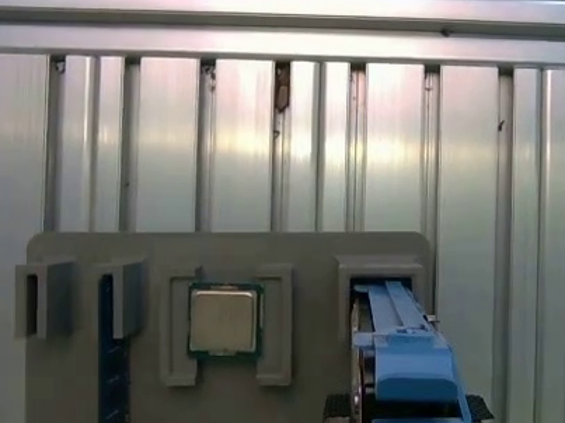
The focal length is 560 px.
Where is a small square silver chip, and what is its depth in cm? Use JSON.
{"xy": [222, 310], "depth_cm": 27.2}
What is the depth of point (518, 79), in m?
0.300
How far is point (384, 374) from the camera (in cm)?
12.3
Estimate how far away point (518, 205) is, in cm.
29.9
